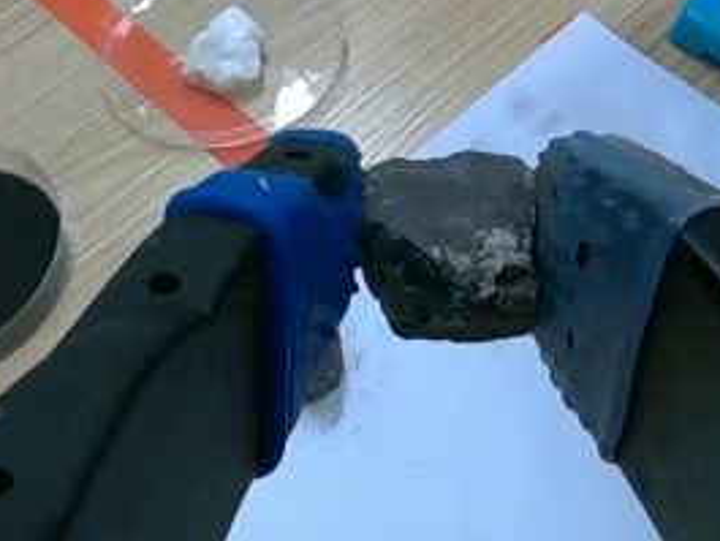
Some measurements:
Input: In terms of depth, which comes first from the camera: the surface at [335, 169] or the surface at [452, 28]?
Output: the surface at [335, 169]
Input: In terms of depth, which comes first from the camera: the surface at [286, 324] or the surface at [196, 406]?
Output: the surface at [196, 406]
Input: In terms of depth, which comes first from the camera: the surface at [525, 444] or the surface at [710, 286]?
Output: the surface at [710, 286]
Input: How far is the surface at [664, 425] from me, looking through this camera? Report lengths in cm. A rough figure will do.
Output: about 11 cm
Input: How long would a straight line from the surface at [710, 286] to the surface at [196, 406] be? Report lengths in cm. A rough figure will do.
Output: about 5 cm
Input: How much distance lies between the surface at [525, 444] and the surface at [664, 425], point to point? Report lengths in cm. A rough figure will do.
Output: about 19 cm
Input: The surface at [286, 324] is how far from the surface at [452, 28]? Report lengths in cm. A rough figure will do.
Output: about 29 cm
